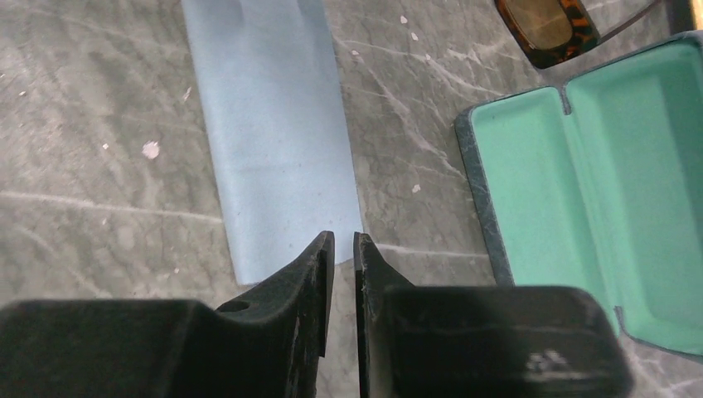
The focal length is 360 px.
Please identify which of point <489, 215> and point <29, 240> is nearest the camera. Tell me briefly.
Point <29, 240> sits closer.
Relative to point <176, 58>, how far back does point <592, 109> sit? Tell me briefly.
41 millimeters, approximately.
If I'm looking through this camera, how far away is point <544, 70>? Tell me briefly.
Depth: 225 millimeters.
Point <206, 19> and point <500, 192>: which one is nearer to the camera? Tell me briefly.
Point <206, 19>.
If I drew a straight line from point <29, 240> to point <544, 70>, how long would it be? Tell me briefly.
282 millimeters
